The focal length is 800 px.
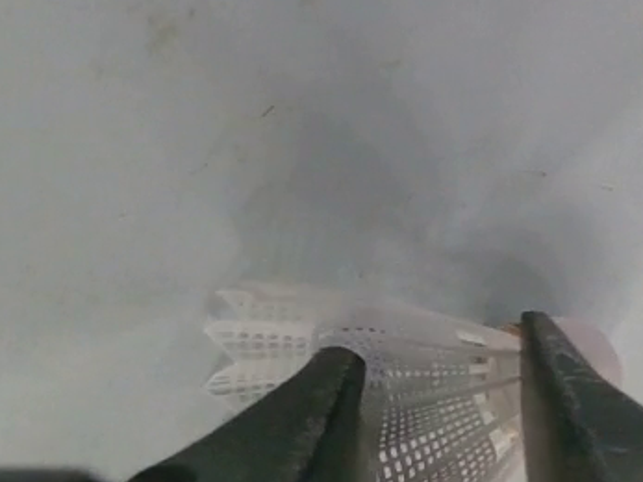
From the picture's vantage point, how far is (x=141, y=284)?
15.5 cm

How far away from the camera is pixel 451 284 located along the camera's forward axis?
0.168 meters

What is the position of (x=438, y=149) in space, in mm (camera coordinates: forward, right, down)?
(163, 24, -19)

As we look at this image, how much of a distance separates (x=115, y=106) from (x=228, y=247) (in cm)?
3.2

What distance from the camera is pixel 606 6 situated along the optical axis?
167mm

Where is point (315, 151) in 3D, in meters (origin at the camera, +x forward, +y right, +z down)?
(0.158, 0.000, -0.018)

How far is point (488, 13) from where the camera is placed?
16.2 centimetres

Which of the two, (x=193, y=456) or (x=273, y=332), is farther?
(x=273, y=332)

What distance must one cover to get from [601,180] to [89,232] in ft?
0.348

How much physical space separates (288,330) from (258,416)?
65 mm

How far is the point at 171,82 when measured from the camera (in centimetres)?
15.1

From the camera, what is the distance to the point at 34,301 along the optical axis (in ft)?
0.498

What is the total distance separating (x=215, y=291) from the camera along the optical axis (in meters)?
0.158

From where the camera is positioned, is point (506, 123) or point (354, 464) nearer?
point (354, 464)

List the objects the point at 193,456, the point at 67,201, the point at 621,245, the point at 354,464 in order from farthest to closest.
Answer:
1. the point at 621,245
2. the point at 67,201
3. the point at 354,464
4. the point at 193,456

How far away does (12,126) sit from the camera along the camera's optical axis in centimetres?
14.7

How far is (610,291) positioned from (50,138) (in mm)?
120

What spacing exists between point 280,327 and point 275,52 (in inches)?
2.09

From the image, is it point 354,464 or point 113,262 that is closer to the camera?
point 354,464

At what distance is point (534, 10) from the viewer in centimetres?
16.4

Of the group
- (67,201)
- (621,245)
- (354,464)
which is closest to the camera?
(354,464)

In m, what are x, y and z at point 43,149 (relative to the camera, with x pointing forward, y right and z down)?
(0.149, -0.047, -0.016)

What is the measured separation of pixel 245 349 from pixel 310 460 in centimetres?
8.0
